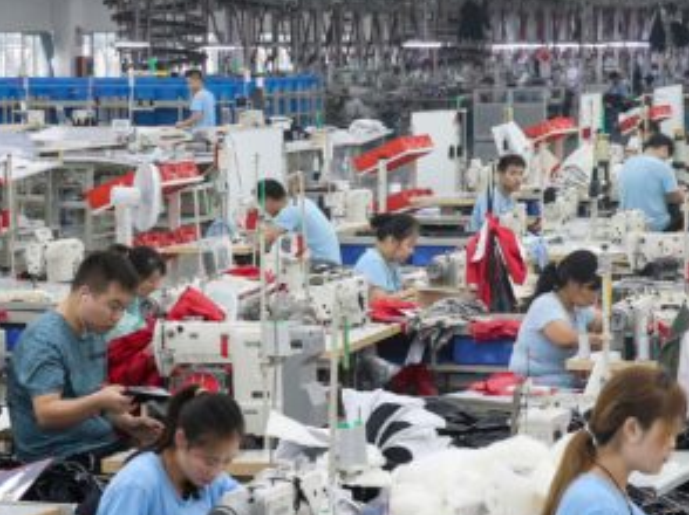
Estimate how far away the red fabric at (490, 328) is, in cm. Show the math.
Endpoints: (468, 331), (519, 326)
Physical span ≈ 22.9 cm
Span in pixels = sqrt((519 - 468)^2 + (331 - 326)^2) = 51 px
Focal length ≈ 2190 px
Distance = focal length * physical span / span in pixels = 2190 * 22.9 / 51 = 983.4 cm
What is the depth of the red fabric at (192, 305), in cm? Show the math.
Endpoints: (165, 314), (225, 315)
Physical span ≈ 22.3 cm
Span in pixels = sqrt((225 - 165)^2 + (315 - 314)^2) = 60 px
Distance = focal length * physical span / span in pixels = 2190 * 22.3 / 60 = 814.0 cm
